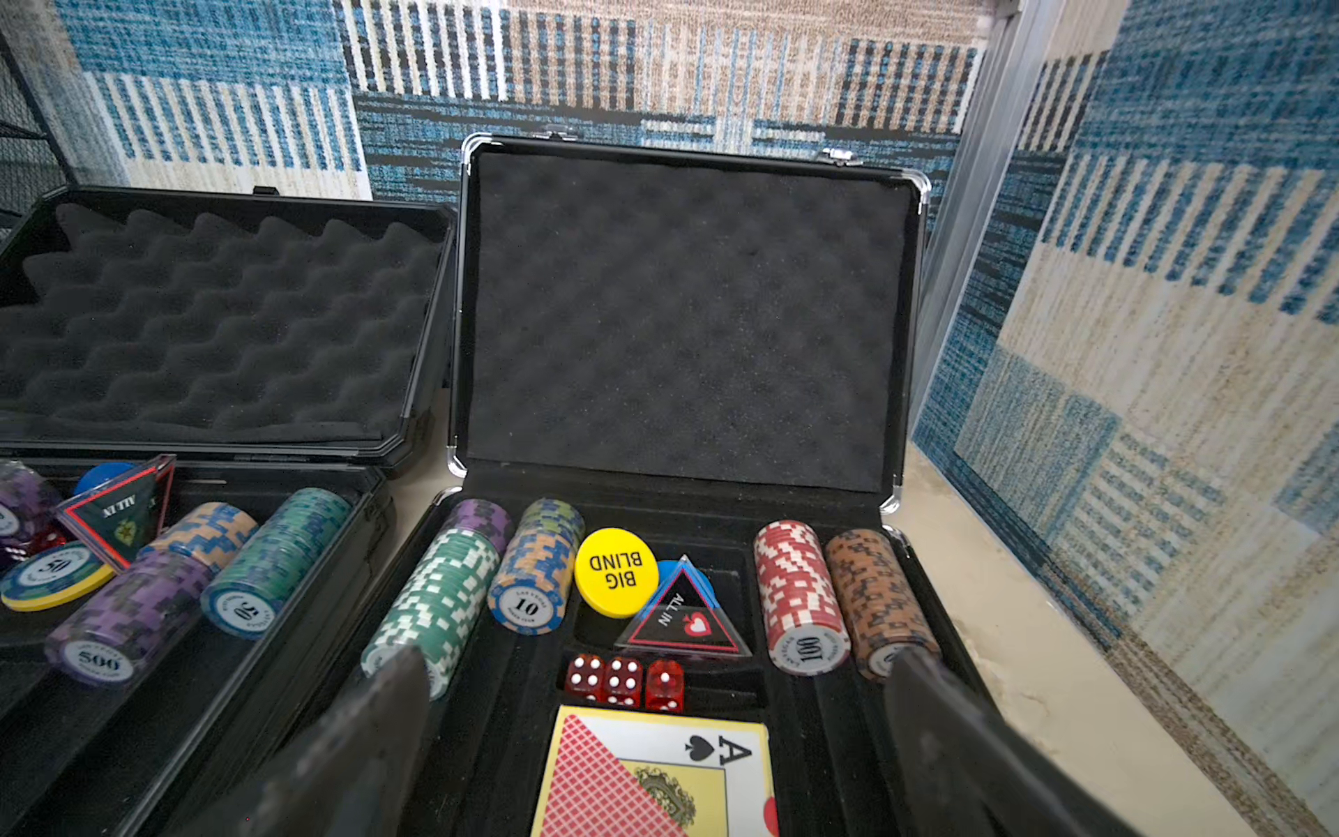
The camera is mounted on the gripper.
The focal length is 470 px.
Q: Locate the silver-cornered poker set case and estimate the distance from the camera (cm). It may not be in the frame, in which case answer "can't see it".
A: [689, 327], 32 centimetres
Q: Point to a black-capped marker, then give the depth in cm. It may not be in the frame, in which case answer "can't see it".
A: can't see it
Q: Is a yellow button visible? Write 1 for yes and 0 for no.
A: 1
